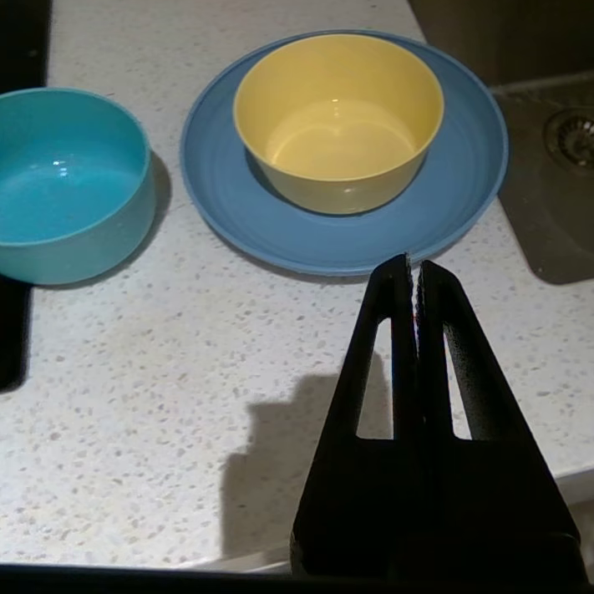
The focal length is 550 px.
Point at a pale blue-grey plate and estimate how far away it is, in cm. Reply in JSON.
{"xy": [463, 185], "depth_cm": 34.9}
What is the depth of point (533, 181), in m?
0.626
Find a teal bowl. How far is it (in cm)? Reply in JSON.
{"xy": [38, 180], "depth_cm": 34.7}
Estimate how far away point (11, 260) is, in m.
0.285
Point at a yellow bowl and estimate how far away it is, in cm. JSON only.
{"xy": [337, 118], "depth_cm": 38.3}
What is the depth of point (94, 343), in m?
0.309
